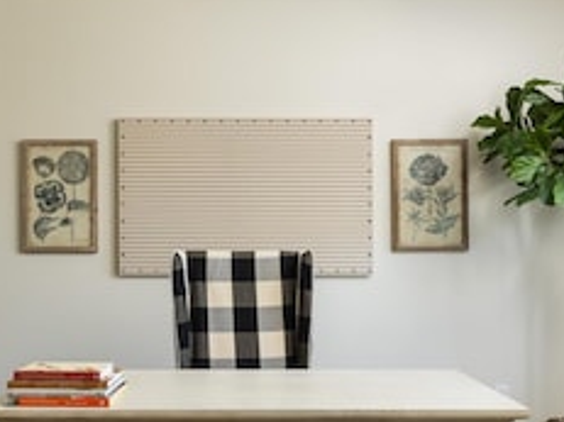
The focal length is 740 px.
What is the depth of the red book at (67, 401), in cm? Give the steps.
Edge pixels: (12, 400), (109, 400)
Actual size ≈ 25.6 cm
Size in the image = 109 − 12 = 97 px
Distance = focal length × actual size / size in the image = 740 × 25.6 / 97 = 195.3 cm
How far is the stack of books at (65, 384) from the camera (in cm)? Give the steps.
Edge pixels: (7, 384), (123, 384)
Actual size ≈ 31.0 cm
Size in the image = 123 − 7 = 116 px
Distance = focal length × actual size / size in the image = 740 × 31.0 / 116 = 197.8 cm
